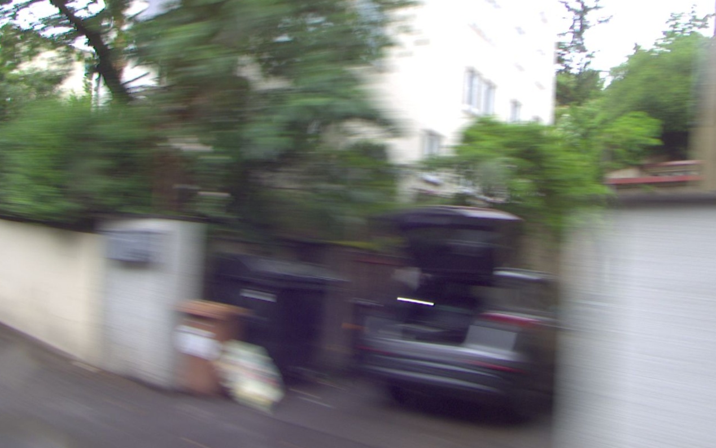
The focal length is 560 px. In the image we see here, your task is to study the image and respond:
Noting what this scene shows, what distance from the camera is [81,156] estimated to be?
596 centimetres

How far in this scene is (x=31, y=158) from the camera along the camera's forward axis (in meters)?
6.12

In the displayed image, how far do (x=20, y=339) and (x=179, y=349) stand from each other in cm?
252

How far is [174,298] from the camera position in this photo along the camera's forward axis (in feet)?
18.4

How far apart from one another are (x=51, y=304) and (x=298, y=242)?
3.13 metres

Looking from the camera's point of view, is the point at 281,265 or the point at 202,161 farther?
the point at 281,265

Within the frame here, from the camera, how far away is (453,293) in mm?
7290

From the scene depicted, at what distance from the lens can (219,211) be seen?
20.4 ft

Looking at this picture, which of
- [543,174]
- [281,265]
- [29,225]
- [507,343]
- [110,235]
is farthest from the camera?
[543,174]

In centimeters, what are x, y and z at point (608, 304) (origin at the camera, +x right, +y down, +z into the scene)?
(154, 48, 341)

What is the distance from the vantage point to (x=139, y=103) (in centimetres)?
674

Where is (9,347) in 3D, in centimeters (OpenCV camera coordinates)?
(-406, 138, 636)

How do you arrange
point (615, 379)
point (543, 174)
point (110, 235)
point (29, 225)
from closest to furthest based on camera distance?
point (615, 379) < point (110, 235) < point (29, 225) < point (543, 174)

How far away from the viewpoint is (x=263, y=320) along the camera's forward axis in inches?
229

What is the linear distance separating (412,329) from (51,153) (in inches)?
167

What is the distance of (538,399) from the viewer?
17.9 ft

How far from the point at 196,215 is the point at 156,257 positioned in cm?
79

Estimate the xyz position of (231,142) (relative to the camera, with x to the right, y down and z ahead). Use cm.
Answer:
(-141, -87, 635)

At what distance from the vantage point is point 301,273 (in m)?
6.32

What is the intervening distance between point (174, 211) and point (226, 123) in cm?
118

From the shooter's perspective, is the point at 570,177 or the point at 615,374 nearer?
the point at 615,374

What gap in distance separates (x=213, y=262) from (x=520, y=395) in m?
3.67

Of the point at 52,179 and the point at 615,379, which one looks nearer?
the point at 615,379
